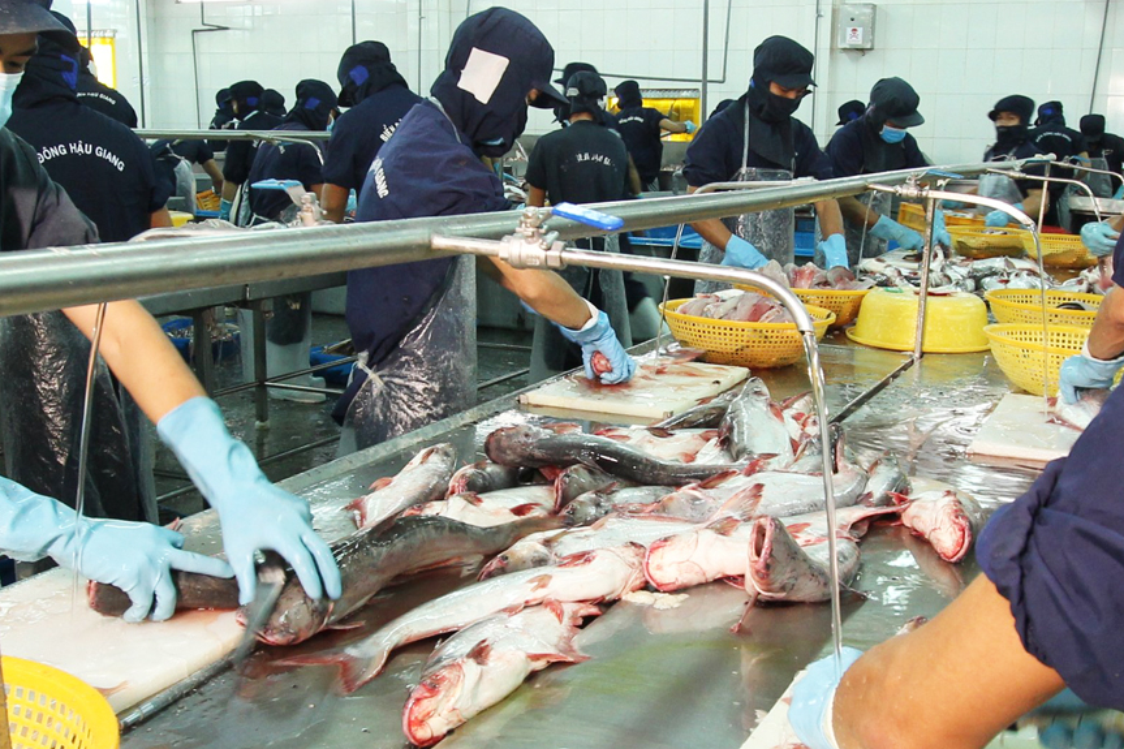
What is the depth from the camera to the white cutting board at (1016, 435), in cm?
391.8
